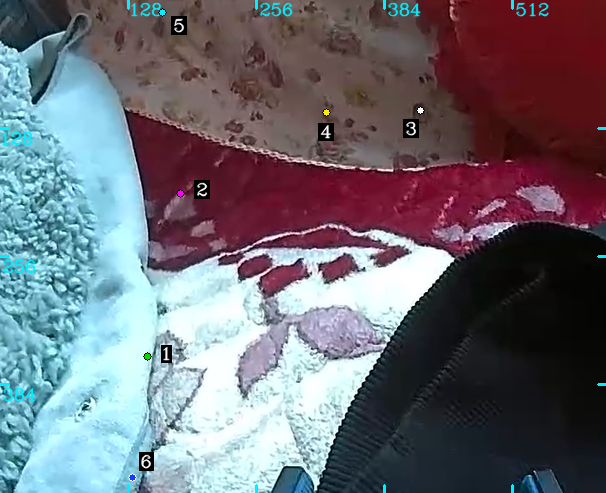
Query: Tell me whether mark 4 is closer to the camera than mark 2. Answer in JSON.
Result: {"result": false}
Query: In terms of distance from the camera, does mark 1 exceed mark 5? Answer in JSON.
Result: {"result": false}
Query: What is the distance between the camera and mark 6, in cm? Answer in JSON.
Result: {"result_cm": 19.4}
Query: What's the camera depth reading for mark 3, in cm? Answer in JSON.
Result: {"result_cm": 47.1}
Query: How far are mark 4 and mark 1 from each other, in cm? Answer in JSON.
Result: {"result_cm": 32.7}
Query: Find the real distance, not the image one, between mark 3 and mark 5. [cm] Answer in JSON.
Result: {"result_cm": 36.1}
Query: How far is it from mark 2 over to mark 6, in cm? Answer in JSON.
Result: {"result_cm": 25.2}
